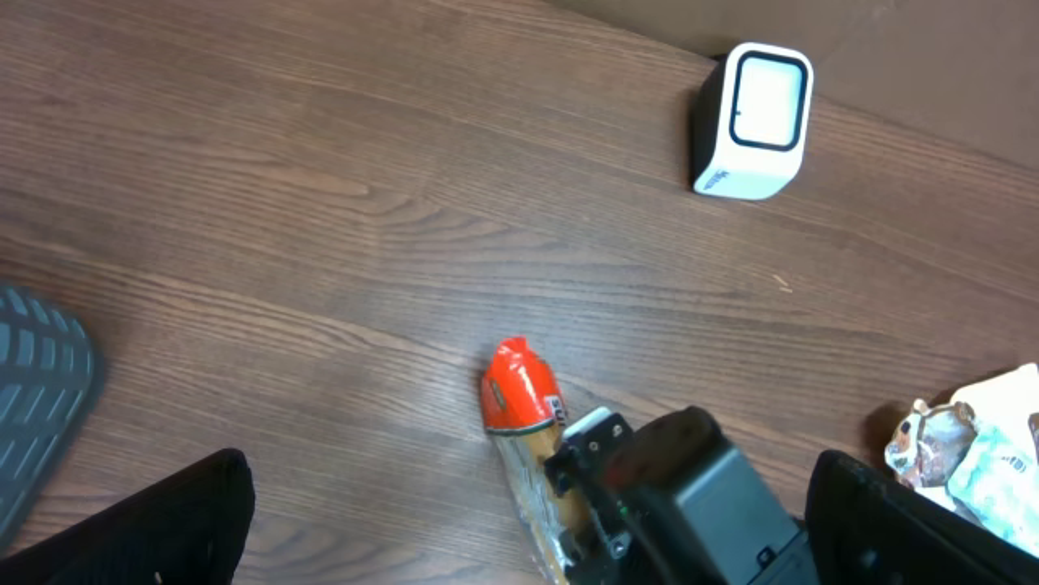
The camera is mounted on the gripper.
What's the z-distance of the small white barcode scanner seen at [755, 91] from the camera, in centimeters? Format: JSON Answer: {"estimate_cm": 47.5}
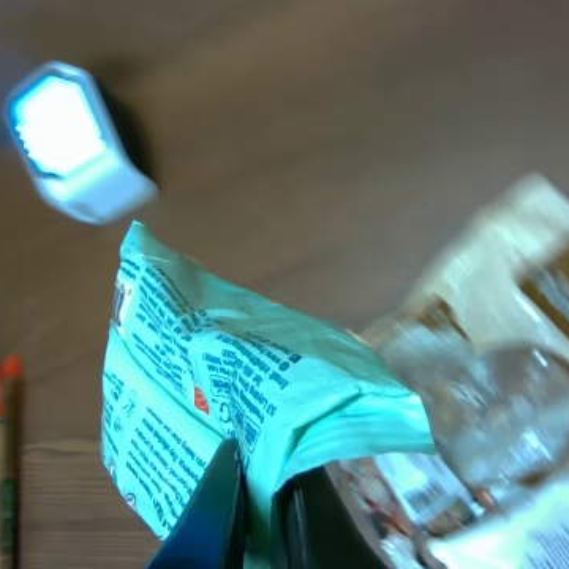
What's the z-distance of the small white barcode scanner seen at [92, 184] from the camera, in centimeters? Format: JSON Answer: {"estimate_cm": 47.5}
